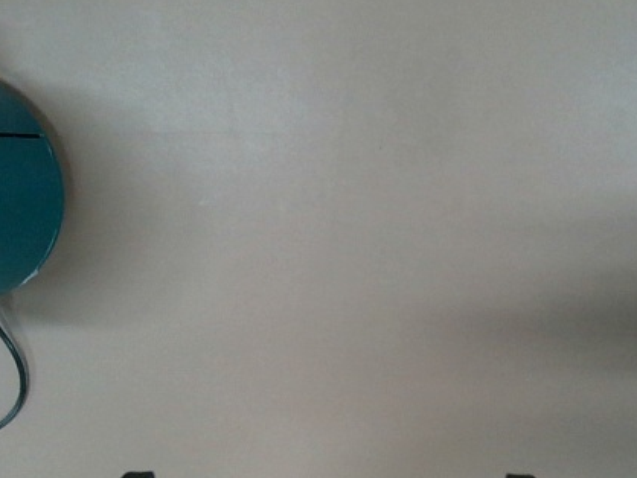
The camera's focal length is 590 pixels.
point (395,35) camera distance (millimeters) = 570
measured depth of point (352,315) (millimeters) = 612
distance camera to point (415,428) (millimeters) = 620
